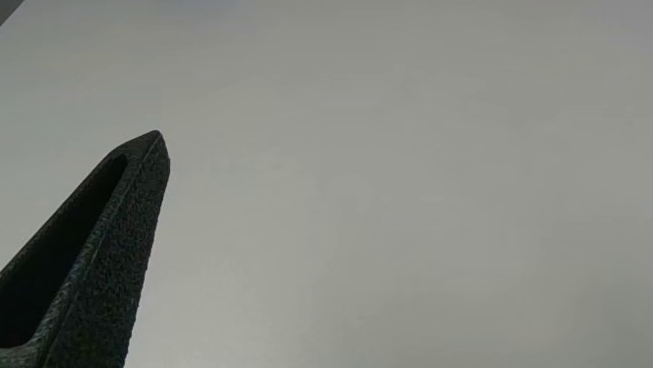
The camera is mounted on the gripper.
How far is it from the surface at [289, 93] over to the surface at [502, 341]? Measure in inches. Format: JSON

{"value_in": 7.9}

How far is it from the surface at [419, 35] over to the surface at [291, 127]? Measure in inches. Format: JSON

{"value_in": 4.7}

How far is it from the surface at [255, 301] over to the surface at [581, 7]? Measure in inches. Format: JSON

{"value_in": 12.2}

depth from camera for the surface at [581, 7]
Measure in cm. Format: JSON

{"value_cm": 42.5}

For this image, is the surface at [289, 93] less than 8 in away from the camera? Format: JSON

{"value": false}

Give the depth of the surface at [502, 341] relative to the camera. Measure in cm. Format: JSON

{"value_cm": 24.4}

